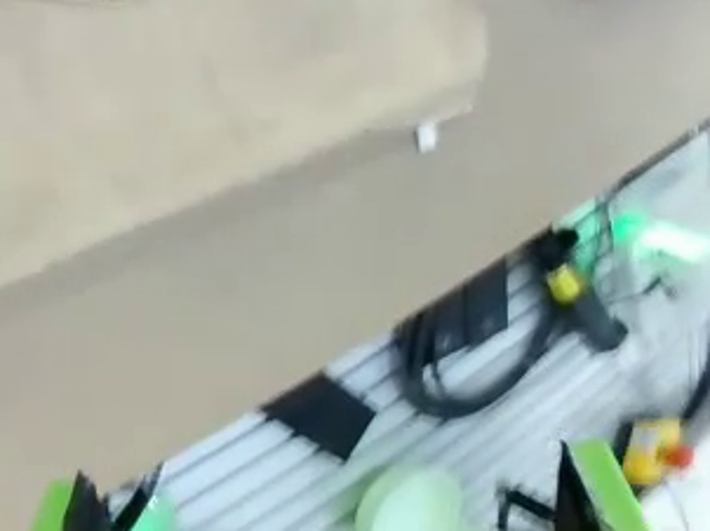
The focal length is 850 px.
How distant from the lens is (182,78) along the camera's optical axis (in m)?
0.421

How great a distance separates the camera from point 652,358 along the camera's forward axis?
1.108 m

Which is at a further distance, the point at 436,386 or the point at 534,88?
the point at 436,386

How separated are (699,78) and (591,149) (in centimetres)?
18.4

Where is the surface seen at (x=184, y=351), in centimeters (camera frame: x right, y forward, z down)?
(-9.6, 47.7, 5.0)

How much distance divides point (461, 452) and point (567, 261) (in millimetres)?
228

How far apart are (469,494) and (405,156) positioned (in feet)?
1.659

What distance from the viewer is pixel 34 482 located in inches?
17.06

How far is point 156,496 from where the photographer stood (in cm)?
65.1

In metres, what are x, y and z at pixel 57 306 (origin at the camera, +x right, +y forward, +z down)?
(-0.152, 0.420, 0.023)

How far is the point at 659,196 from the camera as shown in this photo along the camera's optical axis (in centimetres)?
99.1

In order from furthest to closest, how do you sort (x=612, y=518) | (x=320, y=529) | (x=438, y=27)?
(x=320, y=529), (x=438, y=27), (x=612, y=518)

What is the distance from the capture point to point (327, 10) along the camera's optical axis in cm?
46.7

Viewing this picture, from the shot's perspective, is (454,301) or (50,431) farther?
(454,301)

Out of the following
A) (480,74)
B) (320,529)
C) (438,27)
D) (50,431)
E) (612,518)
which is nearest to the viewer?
(612,518)

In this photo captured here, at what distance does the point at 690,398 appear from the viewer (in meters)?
1.198

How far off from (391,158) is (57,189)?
0.739 feet

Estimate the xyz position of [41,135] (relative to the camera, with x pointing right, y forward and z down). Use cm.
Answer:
(-14.8, 38.0, -6.0)

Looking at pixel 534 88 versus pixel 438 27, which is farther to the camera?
pixel 534 88

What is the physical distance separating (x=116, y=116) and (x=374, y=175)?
7.28 inches

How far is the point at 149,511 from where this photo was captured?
0.647m

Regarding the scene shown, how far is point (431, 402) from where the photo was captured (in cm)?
82.5

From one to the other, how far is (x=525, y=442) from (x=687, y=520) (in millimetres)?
409
